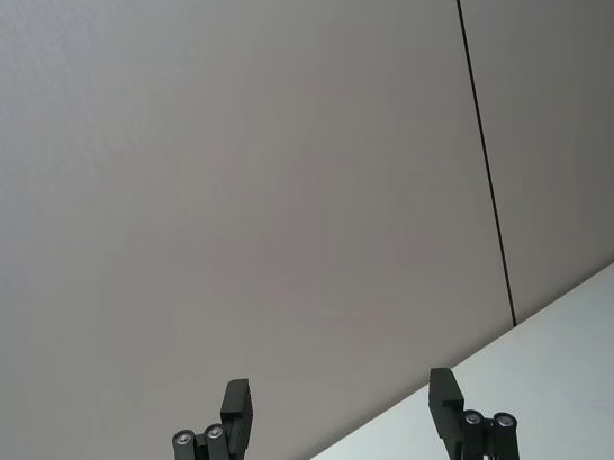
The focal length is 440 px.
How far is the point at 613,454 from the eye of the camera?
1.014 feet

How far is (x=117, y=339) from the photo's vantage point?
1.178 ft

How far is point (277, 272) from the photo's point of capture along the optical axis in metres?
0.411

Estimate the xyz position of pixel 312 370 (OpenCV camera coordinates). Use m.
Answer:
(0.005, 0.141, 0.437)

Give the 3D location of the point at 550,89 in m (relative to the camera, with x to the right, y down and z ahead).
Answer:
(0.297, -0.171, 0.538)

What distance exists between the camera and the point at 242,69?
0.378 metres

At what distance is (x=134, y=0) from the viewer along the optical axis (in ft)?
1.115

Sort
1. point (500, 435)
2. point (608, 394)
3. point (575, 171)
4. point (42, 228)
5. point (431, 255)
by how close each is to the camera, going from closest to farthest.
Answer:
point (500, 435), point (42, 228), point (608, 394), point (431, 255), point (575, 171)

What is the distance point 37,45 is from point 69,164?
3.30 inches

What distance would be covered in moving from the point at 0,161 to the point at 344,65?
0.291m

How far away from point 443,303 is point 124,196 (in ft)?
1.160

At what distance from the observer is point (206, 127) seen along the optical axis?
371mm

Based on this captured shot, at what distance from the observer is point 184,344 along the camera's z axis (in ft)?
1.254

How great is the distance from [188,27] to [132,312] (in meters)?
0.233

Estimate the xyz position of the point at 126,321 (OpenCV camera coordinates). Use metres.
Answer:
(-0.148, 0.075, 0.361)

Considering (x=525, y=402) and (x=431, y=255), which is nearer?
(x=525, y=402)

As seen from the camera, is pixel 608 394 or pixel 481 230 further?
pixel 481 230

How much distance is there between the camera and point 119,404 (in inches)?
14.35

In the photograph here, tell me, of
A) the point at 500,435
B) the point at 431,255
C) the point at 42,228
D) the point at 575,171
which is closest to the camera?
the point at 500,435

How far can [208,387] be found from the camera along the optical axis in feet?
1.295

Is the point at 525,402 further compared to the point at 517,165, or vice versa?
the point at 517,165

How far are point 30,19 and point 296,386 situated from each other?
1.216ft

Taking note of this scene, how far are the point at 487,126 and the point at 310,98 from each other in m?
0.222
